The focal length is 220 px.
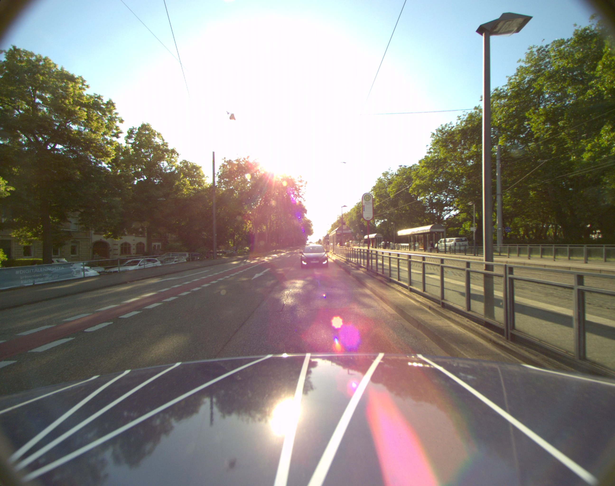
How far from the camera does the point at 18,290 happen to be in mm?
9932

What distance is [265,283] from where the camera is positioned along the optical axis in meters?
9.55

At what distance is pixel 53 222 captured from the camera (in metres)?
19.3

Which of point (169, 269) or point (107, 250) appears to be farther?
point (107, 250)

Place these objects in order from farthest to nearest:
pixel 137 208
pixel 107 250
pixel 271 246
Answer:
pixel 271 246 > pixel 107 250 > pixel 137 208

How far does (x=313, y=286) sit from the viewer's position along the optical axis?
8534 mm

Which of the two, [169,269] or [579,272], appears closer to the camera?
[579,272]

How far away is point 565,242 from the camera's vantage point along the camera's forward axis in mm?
25317

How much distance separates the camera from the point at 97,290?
8826mm

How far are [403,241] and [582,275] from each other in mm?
54346

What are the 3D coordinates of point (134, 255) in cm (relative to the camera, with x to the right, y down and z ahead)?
(-3316, 185, 4107)

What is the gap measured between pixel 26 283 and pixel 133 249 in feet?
128

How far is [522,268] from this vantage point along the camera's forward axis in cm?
1161

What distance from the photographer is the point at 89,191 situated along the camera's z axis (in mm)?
16448

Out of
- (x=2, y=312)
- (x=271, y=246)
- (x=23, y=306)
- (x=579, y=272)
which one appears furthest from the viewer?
(x=271, y=246)

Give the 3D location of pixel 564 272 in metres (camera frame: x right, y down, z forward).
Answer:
(11.42, 1.19, 9.64)

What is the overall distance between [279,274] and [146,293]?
605cm

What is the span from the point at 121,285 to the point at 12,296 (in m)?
2.94

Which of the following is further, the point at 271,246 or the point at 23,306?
the point at 271,246

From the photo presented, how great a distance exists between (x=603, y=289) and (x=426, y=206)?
3948 centimetres

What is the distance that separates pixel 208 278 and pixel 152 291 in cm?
306

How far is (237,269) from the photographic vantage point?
50.6 feet

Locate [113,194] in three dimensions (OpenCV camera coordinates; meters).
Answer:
(-16.73, -4.32, 18.53)
